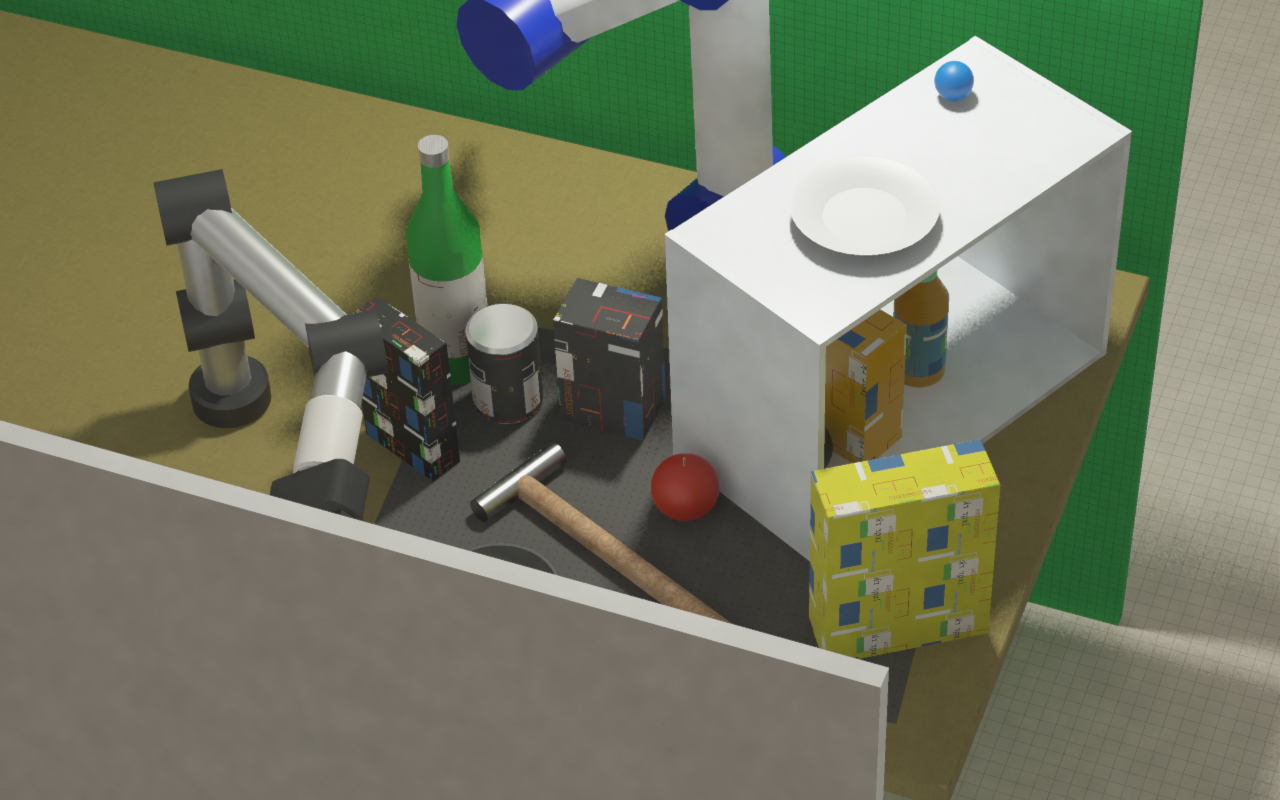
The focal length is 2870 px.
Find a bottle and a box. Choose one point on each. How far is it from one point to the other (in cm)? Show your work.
Bottle: at (445, 257), depth ≈ 291.0 cm
Box: at (610, 358), depth ≈ 290.3 cm
Offset across the image ≈ 19.6 cm
Depth offset = 291.0 - 290.3 = 0.7 cm
Straight-line distance = sqrt(offset across the image^2 + depth offset^2) = sqrt(19.6^2 + 0.7^2) = 19.6 cm
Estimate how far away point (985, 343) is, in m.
3.04
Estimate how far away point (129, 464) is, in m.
2.32
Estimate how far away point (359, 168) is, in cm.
329.2
